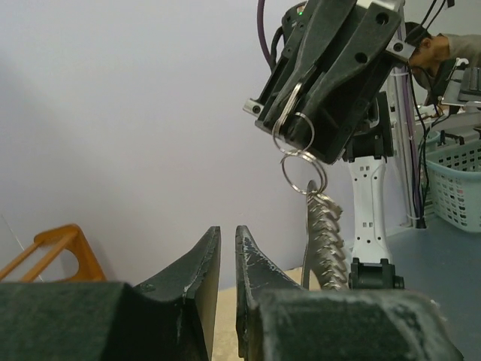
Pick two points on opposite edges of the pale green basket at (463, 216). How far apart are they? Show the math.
Real size ~ 21.1 cm
Edge pixels: (453, 147), (453, 225)
Size in pixels = 225 - 147 = 78 px
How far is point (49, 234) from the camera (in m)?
0.680
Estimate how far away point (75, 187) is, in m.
0.722
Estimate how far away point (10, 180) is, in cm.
70.2
